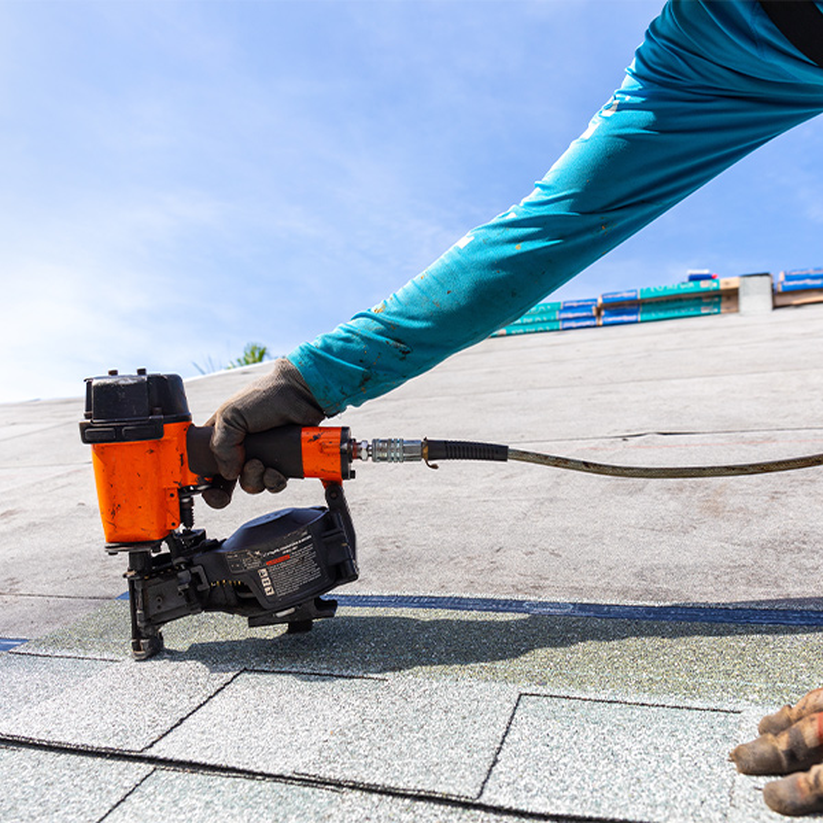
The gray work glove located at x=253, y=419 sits 887 mm from the camera.
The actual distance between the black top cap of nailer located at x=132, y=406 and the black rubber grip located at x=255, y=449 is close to 118 mm.
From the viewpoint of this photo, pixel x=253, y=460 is 902 mm away.
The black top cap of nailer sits 891 mm from the camera.
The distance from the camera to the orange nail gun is 923 mm.
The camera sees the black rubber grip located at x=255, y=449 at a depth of 901 mm.
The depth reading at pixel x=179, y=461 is 918 mm.
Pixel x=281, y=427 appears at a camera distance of 904 mm.
